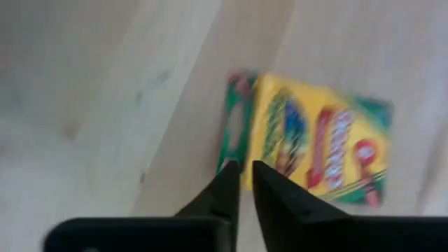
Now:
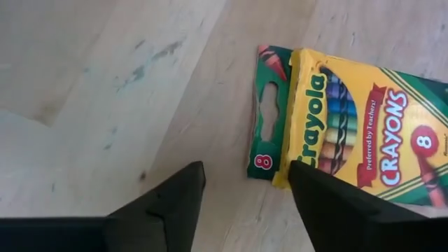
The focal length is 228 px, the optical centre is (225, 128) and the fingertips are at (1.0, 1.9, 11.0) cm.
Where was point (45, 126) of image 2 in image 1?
[70, 139]
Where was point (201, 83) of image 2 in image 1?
[190, 98]
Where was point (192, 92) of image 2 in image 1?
[181, 107]
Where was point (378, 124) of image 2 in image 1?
[326, 137]
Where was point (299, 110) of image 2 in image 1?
[259, 126]
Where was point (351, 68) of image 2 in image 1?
[306, 89]
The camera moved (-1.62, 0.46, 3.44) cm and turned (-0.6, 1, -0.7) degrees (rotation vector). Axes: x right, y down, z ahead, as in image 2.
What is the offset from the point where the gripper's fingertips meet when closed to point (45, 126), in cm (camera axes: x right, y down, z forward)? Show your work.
Match in image 1: (70, 139)
Lens distortion: small
With the camera's turn undone = (70, 139) rotated by (0.6, -1, 0.7) degrees = (64, 135)
Parallax in x = 64 - 45 = 19 px
Pixels from centre = 64 - 225 = -161 px
Depth = (focal length · move right - pixels from centre · move ahead) / parallax = (228 · (-1.62) - (-161) · 3.44) / 19 = (-369.36 - (-553.84)) / 19 = 184.48 / 19 = 9.7 cm
Right of the camera = (x - centre x) · depth / focal length = (45 - 225) · 9.7 / 228 = -7.7 cm
Down from the camera = (y - centre y) · depth / focal length = (126 - 128) · 9.7 / 228 = -0.1 cm
From the fingertips = (right, down, depth) - fingertips = (-7.7, -0.1, 9.7) - (1.0, 1.9, 11.0) = (-8.7, -2.0, -1.3) cm
Between the fingers? no
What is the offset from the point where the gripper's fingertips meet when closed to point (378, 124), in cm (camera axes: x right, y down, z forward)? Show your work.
Match in image 1: (326, 137)
Lens distortion: small
With the camera's turn undone = (326, 137) rotated by (0.6, -1, 0.7) degrees = (321, 136)
Parallax in x = 321 - 378 = -57 px
Pixels from centre = 321 - 225 = 96 px
Depth = (focal length · move right - pixels from centre · move ahead) / parallax = (228 · (-1.62) - 96 · 3.44) / (-57) = (-369.36 - 330.24) / (-57) = -699.6 / (-57) = 12.3 cm
Right of the camera = (x - centre x) · depth / focal length = (378 - 225) · 12.3 / 228 = 8.3 cm
Down from the camera = (y - centre y) · depth / focal length = (124 - 128) · 12.3 / 228 = -0.2 cm
From the fingertips = (right, down, depth) - fingertips = (8.3, -0.2, 12.3) - (1.0, 1.9, 11.0) = (7.3, -2.1, 1.3) cm
Between the fingers? no
